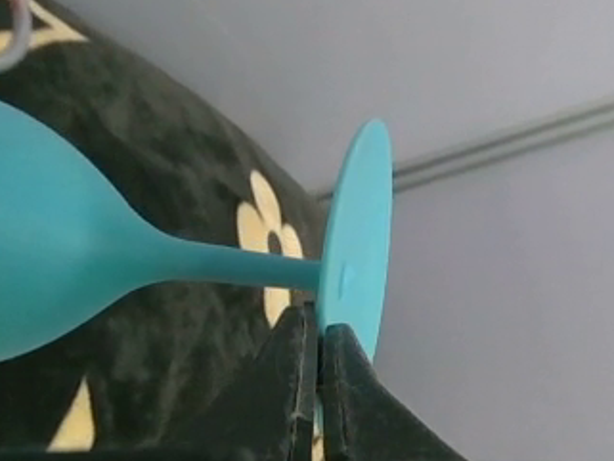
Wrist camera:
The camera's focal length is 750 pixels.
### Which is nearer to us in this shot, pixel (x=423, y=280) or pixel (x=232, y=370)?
pixel (x=232, y=370)

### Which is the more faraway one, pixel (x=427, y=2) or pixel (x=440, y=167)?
pixel (x=440, y=167)

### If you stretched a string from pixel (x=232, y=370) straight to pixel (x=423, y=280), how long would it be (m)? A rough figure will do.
0.48

